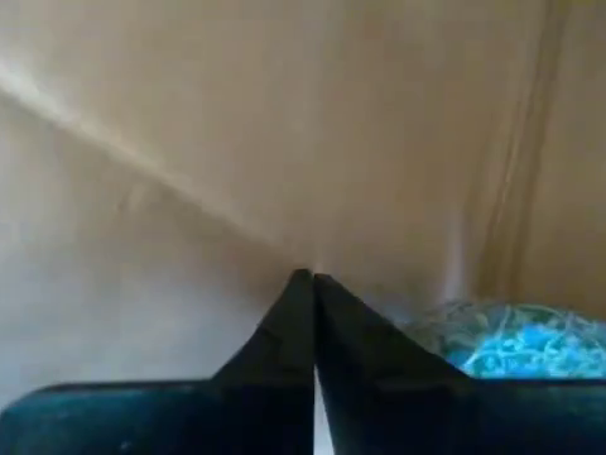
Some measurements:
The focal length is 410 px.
the surface at <453, 133> depth (from camera): 16.3 centimetres
the surface at <154, 173> camera range: 10.5 centimetres
depth of the surface at <355, 264>: 13.2 centimetres
further back: the surface at <390, 47> or the surface at <76, 49>: the surface at <390, 47>
